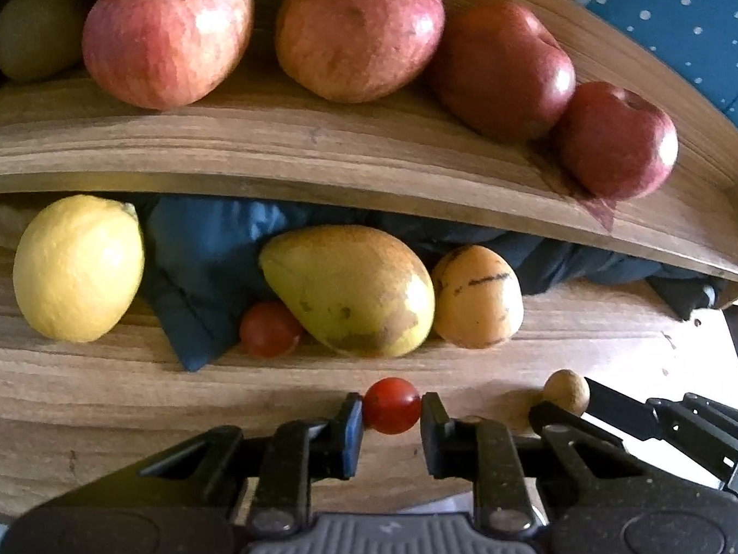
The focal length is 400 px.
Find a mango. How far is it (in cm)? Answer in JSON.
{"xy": [350, 290], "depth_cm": 14.4}
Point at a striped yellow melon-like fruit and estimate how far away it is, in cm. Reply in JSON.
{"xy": [479, 297], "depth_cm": 17.0}
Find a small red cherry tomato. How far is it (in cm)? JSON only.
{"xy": [392, 411], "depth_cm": 14.9}
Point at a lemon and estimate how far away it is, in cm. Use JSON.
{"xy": [78, 269], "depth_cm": 11.0}
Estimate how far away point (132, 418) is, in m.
0.14
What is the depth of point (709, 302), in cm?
28.1
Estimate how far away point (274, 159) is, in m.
0.13
